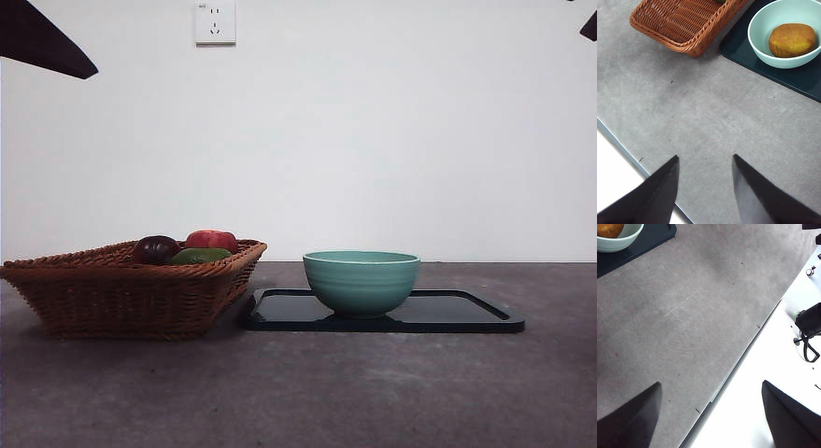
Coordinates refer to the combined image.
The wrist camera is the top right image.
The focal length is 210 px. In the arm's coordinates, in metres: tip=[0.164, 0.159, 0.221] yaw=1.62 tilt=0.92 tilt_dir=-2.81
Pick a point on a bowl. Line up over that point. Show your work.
Bowl: at (757, 41)
Where the gripper would land: (754, 199)
Gap right in the image ≈ 0.038 m
Gap up in the image ≈ 0.237 m
Image right, in the arm's axes = (cos(yaw), sin(yaw)) = (cos(1.62), sin(1.62)) = (-0.049, 0.999)
Image up, in the arm's axes = (-sin(yaw), cos(yaw)) = (-0.999, -0.049)
Move = gap right × image right + gap up × image up = 0.038 × (-0.049, 0.999) + 0.237 × (-0.999, -0.049) = (-0.239, 0.026) m
Target = tip + move = (0.164, 0.159) + (-0.239, 0.026) = (-0.075, 0.185) m
Length of the move = √((-0.239)² + 0.026²) = 0.240 m
Already lined up (within 0.02 m)? 0.240 ≥ 0.02, so no
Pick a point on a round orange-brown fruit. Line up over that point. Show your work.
Round orange-brown fruit: at (792, 39)
Where the gripper would land: (754, 199)
Gap right in the image ≈ 0.088 m
Gap up in the image ≈ 0.217 m
Image right, in the arm's axes = (cos(yaw), sin(yaw)) = (cos(1.62), sin(1.62)) = (-0.049, 0.999)
Image up, in the arm's axes = (-sin(yaw), cos(yaw)) = (-0.999, -0.049)
Move = gap right × image right + gap up × image up = 0.088 × (-0.049, 0.999) + 0.217 × (-0.999, -0.049) = (-0.221, 0.077) m
Target = tip + move = (0.164, 0.159) + (-0.221, 0.077) = (-0.057, 0.236) m
Length of the move = √((-0.221)² + 0.077²) = 0.234 m
Already lined up (within 0.02 m)? 0.234 ≥ 0.02, so no
